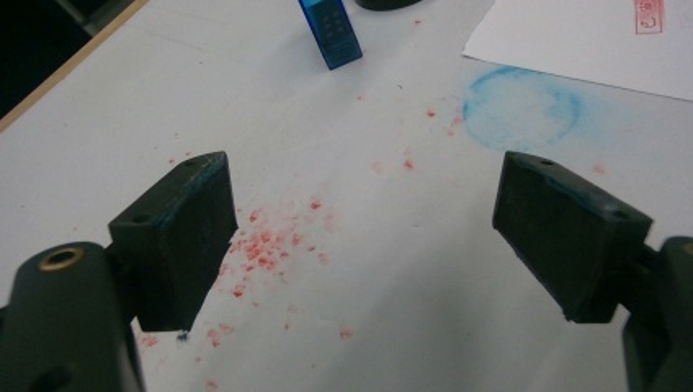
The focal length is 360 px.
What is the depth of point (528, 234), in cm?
9.3
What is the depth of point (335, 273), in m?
0.143
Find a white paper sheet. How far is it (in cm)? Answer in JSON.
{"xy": [584, 40], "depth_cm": 15.9}
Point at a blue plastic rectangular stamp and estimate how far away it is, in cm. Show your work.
Location: (342, 49)
Endpoints: (313, 36), (348, 21)
Apparent span = √((348 - 313)² + (36 - 21)²) = 38 px
True span ≈ 2.0 cm
Distance = focal length × true span / apparent span = 360 × 2.0 / 38 = 18.9 cm
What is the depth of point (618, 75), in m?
0.145
